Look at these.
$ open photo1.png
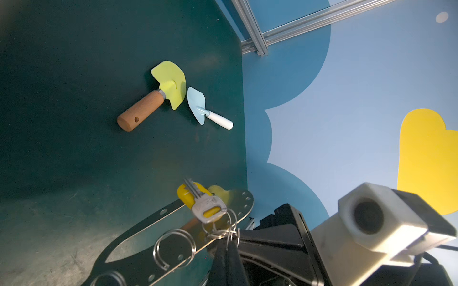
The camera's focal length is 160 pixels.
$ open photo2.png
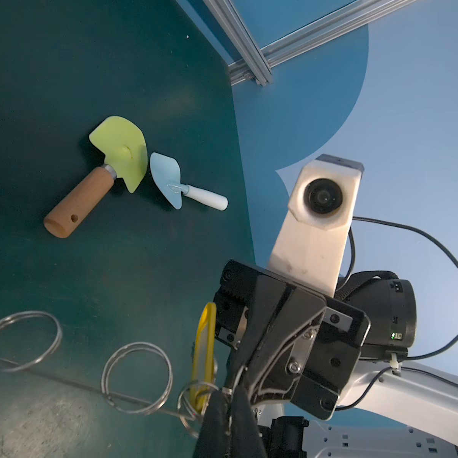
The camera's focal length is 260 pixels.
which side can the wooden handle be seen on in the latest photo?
Left
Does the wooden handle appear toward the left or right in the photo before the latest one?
Left
